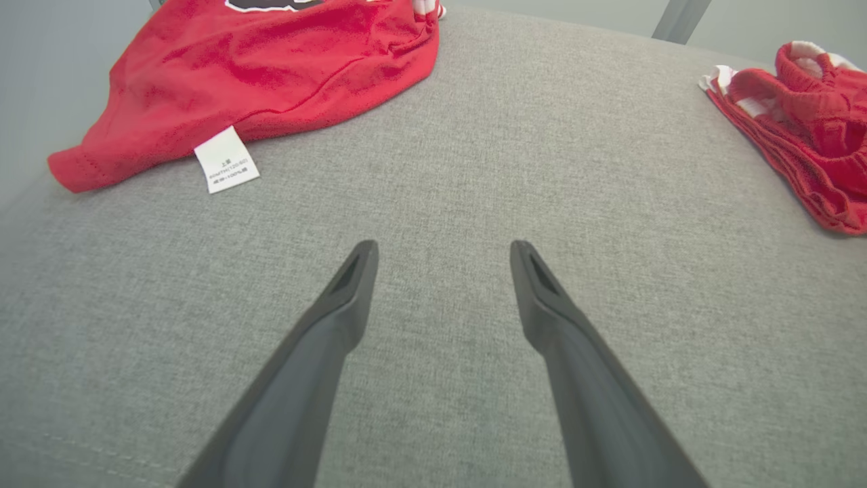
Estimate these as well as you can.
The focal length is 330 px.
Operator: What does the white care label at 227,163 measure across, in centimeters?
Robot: 2.7 cm.
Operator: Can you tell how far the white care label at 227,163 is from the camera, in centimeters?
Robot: 17.8 cm.
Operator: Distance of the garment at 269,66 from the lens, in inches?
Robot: 7.8 in.
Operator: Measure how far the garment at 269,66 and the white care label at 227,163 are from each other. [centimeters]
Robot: 6.8 cm.
